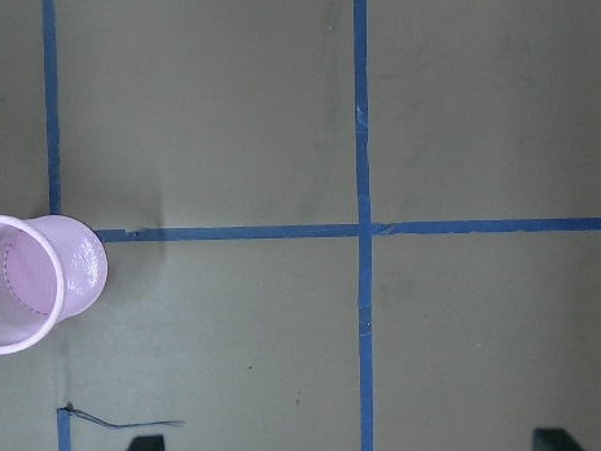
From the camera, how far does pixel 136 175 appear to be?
480mm

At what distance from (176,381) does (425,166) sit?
10.41 inches

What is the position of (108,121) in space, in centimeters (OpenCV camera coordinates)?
(-15.2, -8.3, 47.7)

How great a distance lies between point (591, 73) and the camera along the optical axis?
47.1cm

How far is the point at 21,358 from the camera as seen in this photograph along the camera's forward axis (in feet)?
1.605

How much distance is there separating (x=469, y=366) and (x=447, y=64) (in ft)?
0.791

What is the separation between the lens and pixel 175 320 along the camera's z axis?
1.594 ft

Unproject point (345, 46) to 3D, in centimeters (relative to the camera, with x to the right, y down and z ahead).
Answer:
(3.5, -14.0, 47.2)

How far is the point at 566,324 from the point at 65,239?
38.9 cm

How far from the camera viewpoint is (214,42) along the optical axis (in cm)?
47.3

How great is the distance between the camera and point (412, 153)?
477mm

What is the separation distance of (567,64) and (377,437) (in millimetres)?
333

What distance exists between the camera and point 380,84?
47.4 cm

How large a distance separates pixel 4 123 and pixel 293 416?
0.329m

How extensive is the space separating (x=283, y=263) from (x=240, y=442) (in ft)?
0.496

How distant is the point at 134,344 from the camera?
19.19 inches

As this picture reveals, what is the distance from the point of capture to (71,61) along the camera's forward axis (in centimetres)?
47.5

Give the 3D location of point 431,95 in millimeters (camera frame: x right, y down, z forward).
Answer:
(103, -102, 474)
